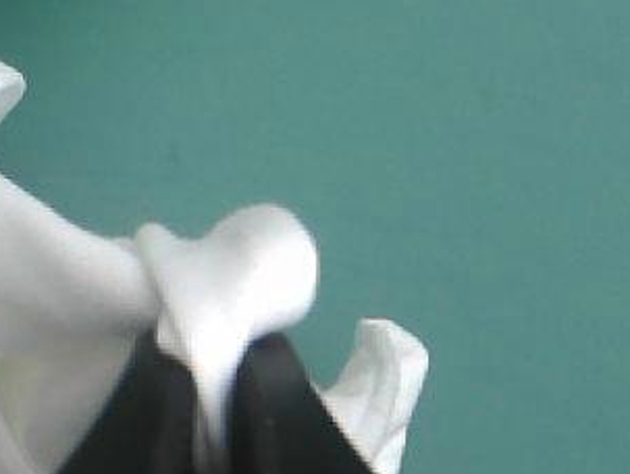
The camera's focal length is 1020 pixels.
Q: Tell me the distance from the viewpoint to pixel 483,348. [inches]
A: about 15.7 in
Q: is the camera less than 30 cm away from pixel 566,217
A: no
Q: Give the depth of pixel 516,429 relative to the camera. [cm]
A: about 39.5 cm
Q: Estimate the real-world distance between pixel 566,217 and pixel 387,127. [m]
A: about 0.078 m
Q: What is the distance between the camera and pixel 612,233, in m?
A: about 0.422 m
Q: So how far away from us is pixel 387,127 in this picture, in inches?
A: about 16.2 in
